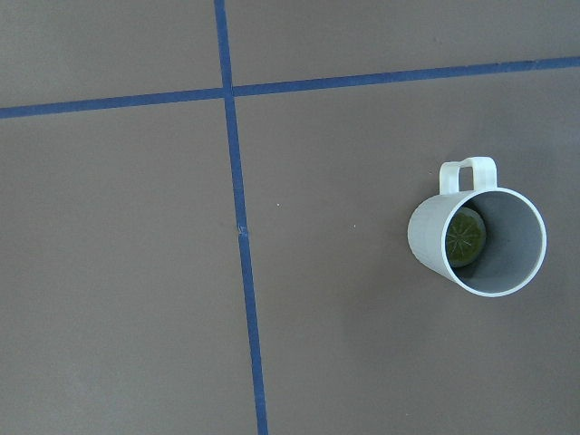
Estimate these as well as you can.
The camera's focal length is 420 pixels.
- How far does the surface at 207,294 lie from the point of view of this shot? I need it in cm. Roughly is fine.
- Depth: 41 cm.
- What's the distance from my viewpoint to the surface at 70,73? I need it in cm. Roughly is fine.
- Maybe 40 cm.
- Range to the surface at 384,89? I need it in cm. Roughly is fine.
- The camera is 41 cm from the surface at 384,89.
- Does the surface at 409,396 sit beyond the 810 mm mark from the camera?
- no
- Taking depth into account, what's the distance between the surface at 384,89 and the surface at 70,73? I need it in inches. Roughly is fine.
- Looks like 12 in.
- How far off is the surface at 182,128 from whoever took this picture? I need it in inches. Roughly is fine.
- The depth is 16 in.
